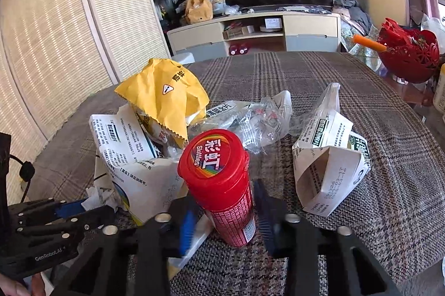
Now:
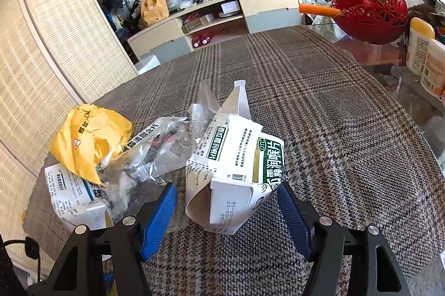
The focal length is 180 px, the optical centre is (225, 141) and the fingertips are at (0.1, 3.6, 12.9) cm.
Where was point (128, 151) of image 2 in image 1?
[211, 118]
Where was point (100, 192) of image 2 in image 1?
[162, 155]
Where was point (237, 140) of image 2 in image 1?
[334, 132]
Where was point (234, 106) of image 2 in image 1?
[333, 104]
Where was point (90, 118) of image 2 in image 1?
[183, 71]
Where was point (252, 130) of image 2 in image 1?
[345, 126]
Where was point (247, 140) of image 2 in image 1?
[342, 133]
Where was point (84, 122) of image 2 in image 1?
[179, 72]
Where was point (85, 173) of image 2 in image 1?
[172, 122]
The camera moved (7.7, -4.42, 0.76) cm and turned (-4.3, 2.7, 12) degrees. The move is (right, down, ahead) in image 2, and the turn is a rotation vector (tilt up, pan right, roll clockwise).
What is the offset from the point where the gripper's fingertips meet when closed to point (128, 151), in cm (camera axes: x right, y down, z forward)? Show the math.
In image 1: (211, 118)
Lens distortion: too large to triangulate
Depth ≈ 17.3 cm
Right of the camera ≈ -10.5 cm
Down from the camera ≈ 1.2 cm
Offset = (right, down, depth) − fingertips = (-10.5, 1.2, 17.3) − (0.1, 3.6, 12.9) = (-10.6, -2.4, 4.4) cm
Is that point where the fingertips would close? no
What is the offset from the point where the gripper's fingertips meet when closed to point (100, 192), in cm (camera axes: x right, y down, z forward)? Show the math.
In image 1: (162, 155)
Lens distortion: too large to triangulate
Depth ≈ 16.0 cm
Right of the camera ≈ -14.2 cm
Down from the camera ≈ 5.8 cm
Offset = (right, down, depth) − fingertips = (-14.2, 5.8, 16.0) − (0.1, 3.6, 12.9) = (-14.3, 2.2, 3.1) cm
Is that point where the fingertips would close? no
